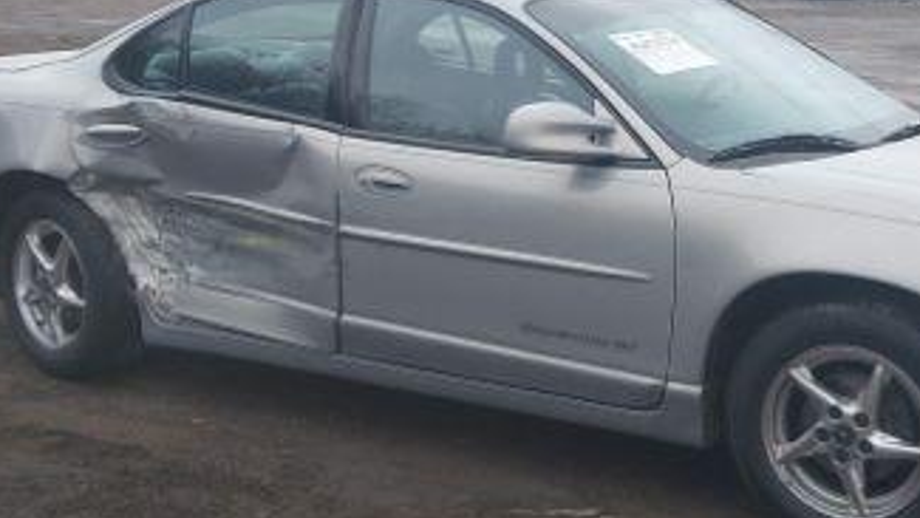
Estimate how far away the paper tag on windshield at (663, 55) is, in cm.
480.5
